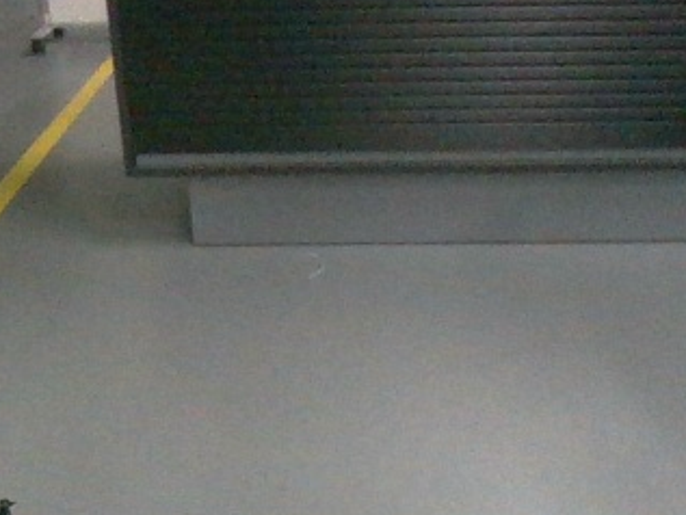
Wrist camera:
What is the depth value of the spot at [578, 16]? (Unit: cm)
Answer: 139.2 centimeters
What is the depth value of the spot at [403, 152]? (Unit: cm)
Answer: 148.0 centimeters
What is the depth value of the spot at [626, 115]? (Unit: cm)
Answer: 145.4 centimeters
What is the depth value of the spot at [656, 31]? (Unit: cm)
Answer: 140.1 centimeters
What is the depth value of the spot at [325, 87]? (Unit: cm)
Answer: 143.4 centimeters
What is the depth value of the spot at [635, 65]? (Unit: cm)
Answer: 142.2 centimeters
